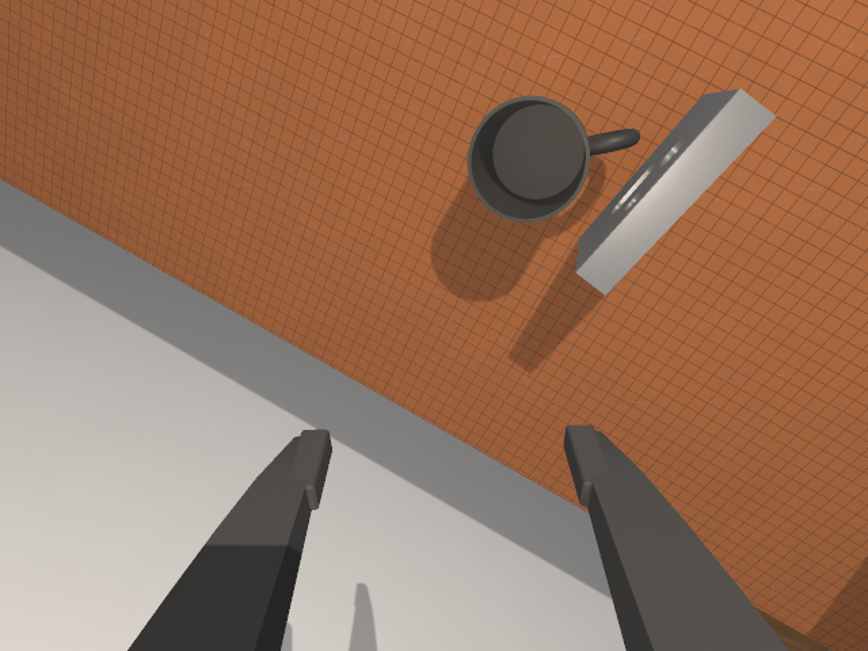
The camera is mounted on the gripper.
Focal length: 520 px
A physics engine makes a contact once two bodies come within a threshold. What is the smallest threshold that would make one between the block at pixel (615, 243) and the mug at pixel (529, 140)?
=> 0.7in
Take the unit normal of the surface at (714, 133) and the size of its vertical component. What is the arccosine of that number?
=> 1 degree
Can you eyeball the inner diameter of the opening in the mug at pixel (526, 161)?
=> 2.7in
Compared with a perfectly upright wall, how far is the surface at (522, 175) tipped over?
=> 90 degrees
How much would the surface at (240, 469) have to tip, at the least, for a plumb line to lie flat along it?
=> 0 degrees
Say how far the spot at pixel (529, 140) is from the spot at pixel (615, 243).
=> 4.6in
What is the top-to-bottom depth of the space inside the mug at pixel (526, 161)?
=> 2.8in
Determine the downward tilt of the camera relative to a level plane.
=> 63 degrees
